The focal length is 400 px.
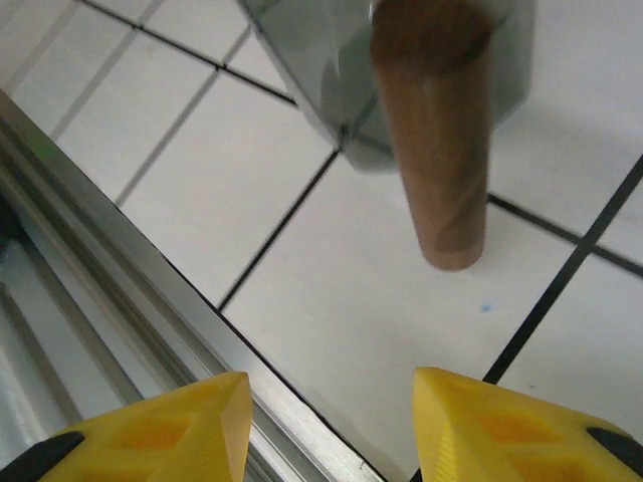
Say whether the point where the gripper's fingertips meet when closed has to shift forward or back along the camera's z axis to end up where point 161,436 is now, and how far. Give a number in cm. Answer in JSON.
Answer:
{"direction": "back", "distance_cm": 2.1}

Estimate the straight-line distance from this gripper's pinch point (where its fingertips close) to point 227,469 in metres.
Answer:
0.029

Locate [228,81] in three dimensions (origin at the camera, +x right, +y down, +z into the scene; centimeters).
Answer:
(-5.1, -9.0, 21.7)

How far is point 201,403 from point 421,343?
8.3 cm

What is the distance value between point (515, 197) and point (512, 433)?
3.57 inches

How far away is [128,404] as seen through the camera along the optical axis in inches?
6.78

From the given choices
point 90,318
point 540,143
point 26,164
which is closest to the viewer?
point 540,143

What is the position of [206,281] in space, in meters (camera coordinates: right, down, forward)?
(-0.052, 0.016, 0.179)

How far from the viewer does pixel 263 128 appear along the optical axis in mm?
196

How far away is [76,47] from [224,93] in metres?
0.170

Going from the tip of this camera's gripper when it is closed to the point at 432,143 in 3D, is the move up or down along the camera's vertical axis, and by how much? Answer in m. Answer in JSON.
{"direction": "up", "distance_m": 0.053}

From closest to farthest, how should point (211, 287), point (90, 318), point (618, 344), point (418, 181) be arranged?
point (418, 181) → point (618, 344) → point (211, 287) → point (90, 318)

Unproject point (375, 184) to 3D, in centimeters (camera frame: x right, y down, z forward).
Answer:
(2.2, -2.5, 16.2)

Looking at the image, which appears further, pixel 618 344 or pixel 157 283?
pixel 157 283

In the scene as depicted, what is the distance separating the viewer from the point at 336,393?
0.462ft

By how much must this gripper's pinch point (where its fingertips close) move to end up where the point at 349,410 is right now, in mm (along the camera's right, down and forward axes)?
(8, 23, 44)

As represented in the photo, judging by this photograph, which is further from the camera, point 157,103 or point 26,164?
point 26,164

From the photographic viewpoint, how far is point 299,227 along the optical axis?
0.169 meters

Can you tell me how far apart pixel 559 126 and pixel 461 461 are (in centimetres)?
12.6

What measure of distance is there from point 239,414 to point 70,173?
0.232 meters

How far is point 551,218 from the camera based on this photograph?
0.432 ft

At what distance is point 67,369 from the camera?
193 mm

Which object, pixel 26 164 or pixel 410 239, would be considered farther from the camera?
pixel 26 164

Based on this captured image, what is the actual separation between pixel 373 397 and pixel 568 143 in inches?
4.38

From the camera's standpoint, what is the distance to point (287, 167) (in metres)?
0.182

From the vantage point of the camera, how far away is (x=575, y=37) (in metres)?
0.148

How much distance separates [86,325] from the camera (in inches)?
7.81
